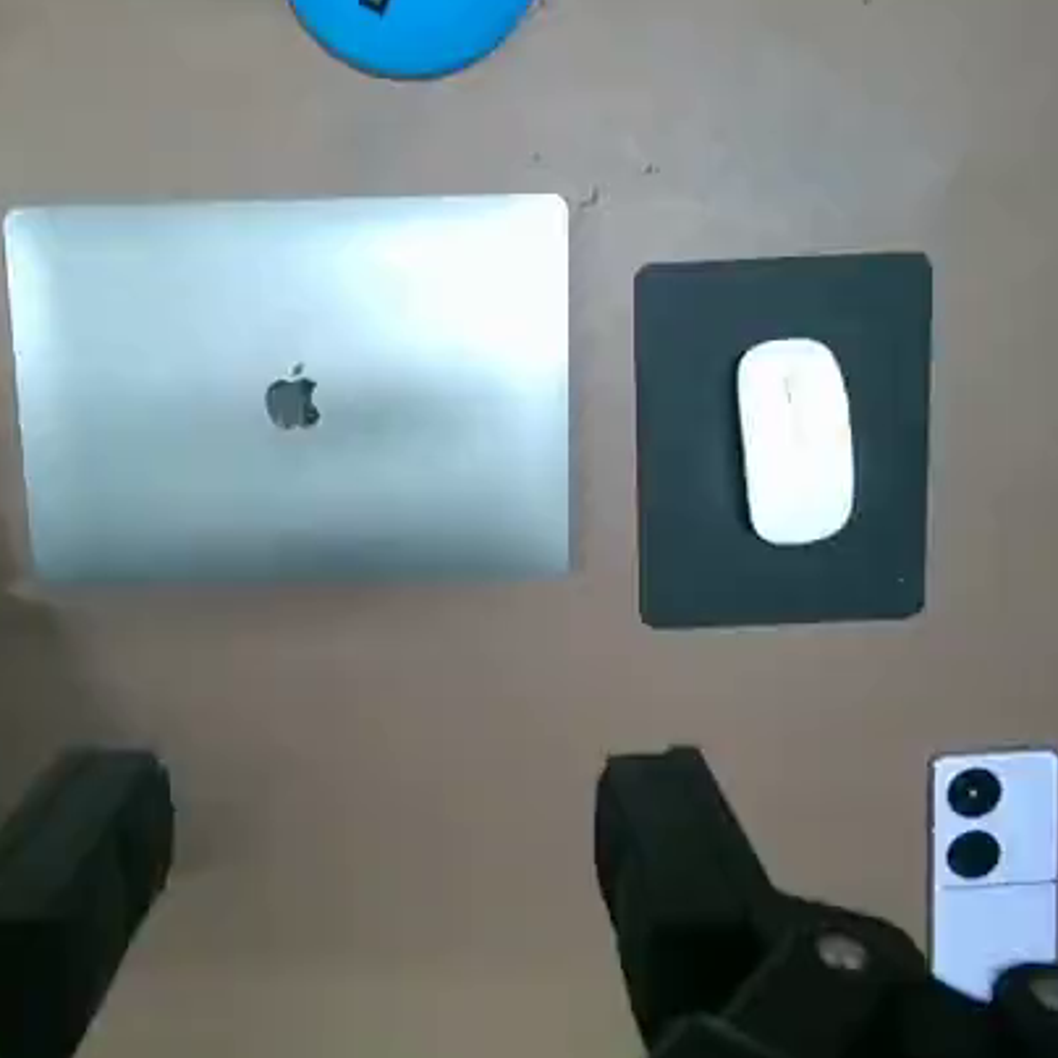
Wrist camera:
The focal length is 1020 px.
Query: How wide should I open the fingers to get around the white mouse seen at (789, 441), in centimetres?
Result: That'd be about 6.0 centimetres.
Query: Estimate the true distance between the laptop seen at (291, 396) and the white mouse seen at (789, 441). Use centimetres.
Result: It comes to 27.2 centimetres.
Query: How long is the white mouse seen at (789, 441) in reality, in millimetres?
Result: About 114 millimetres, I think.
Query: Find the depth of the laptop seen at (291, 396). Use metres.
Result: Its depth is about 0.563 metres.
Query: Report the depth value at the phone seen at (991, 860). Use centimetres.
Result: About 60.2 centimetres from the camera.
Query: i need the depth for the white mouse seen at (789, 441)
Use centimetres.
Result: Roughly 54.3 centimetres from the viewpoint.
